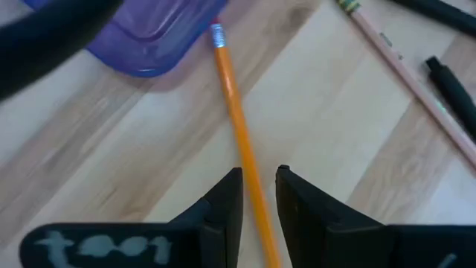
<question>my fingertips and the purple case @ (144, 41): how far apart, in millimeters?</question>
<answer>95</answer>
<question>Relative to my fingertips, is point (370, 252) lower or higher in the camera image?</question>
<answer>lower</answer>
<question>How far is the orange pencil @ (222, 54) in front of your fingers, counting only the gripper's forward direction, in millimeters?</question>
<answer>52</answer>
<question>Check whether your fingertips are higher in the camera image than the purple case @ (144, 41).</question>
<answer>no</answer>
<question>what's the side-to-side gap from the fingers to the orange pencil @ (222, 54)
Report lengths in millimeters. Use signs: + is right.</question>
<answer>-21</answer>
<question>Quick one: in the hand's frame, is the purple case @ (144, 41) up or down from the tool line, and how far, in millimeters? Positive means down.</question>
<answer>-59</answer>
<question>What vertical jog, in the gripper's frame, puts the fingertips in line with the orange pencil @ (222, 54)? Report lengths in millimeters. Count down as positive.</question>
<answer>-52</answer>
